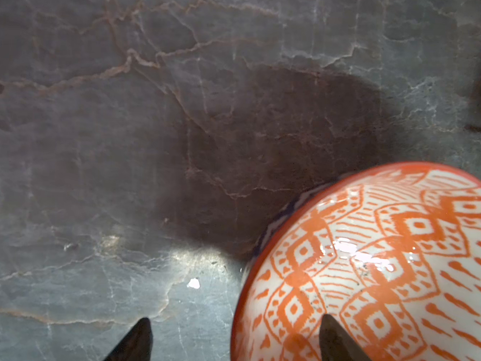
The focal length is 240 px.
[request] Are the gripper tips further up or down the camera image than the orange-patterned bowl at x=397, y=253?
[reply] Down
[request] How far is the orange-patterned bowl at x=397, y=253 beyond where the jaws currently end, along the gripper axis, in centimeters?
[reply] 3.8 centimeters
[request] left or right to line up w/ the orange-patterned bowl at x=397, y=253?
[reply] Right
